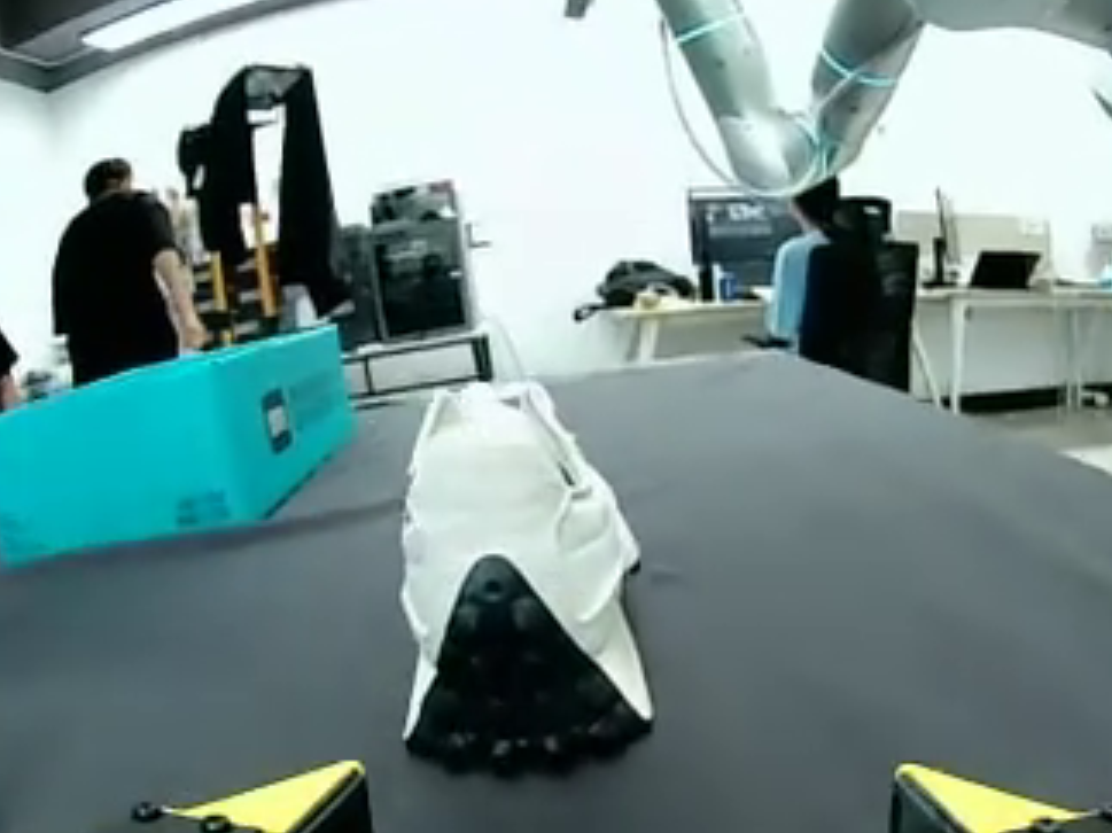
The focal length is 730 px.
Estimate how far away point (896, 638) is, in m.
0.300
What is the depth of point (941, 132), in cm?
318.9
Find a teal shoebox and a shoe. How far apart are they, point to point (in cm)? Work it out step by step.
Teal shoebox: pixel (201, 442), depth: about 49.9 cm
Shoe: pixel (521, 552), depth: about 23.4 cm
Offset in the image plane: about 31.1 cm
Depth offset = 49.9 - 23.4 = 26.5 cm
Straight-line distance = sqrt(offset in the image plane^2 + depth offset^2) = sqrt(31.1^2 + 26.5^2) = 40.9 cm
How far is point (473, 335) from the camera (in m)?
2.709
